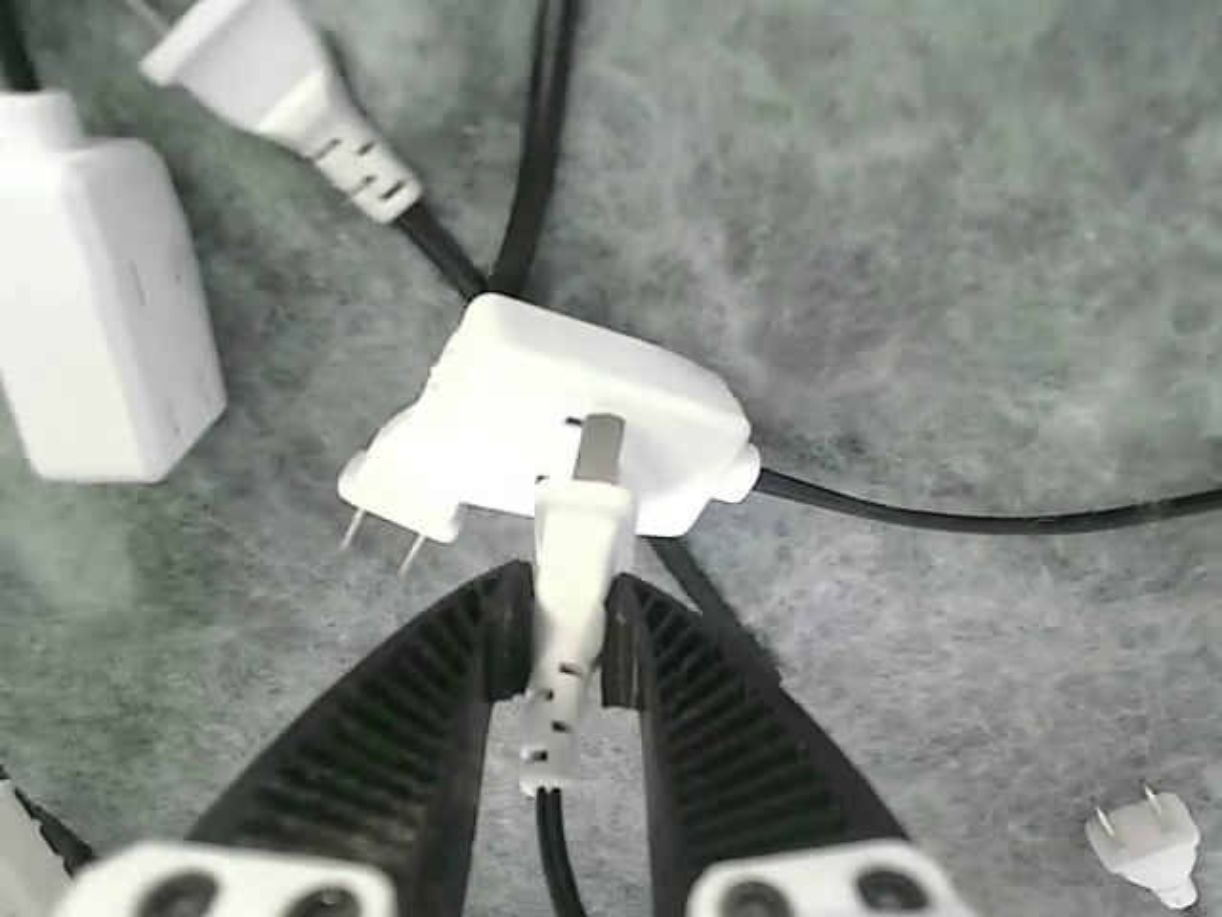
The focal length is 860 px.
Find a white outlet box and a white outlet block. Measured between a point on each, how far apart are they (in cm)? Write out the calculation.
White outlet box: pixel (96, 287), depth ≈ 12.3 cm
White outlet block: pixel (556, 430), depth ≈ 13.6 cm
Gap across the image ≈ 6.7 cm
Depth gap = 13.6 − 12.3 = 1.3 cm
Straight-line distance = √(gap across the image² + depth gap²) = √(6.7² + 1.3²) = 6.8 cm
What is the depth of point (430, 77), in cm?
13.3
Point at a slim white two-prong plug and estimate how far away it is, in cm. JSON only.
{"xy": [569, 575], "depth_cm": 12.9}
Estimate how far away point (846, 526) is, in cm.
17.5
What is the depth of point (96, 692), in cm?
20.2
